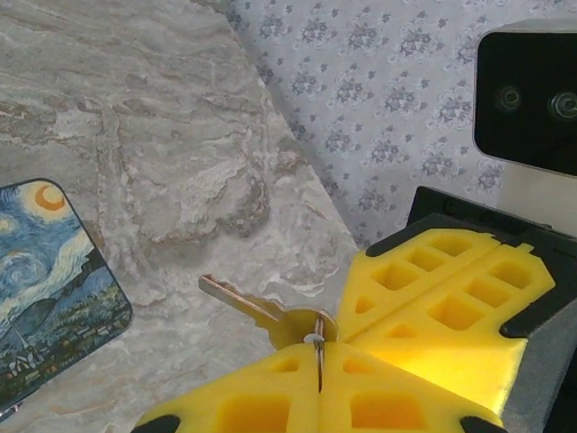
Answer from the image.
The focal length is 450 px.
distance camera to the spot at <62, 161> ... 44 centimetres
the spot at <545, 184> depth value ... 14 centimetres
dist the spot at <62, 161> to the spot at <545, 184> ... 42 centimetres
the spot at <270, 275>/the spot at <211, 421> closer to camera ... the spot at <211, 421>
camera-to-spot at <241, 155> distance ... 62 centimetres
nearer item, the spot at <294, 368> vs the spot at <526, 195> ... the spot at <294, 368>
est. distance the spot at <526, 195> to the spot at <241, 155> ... 50 centimetres
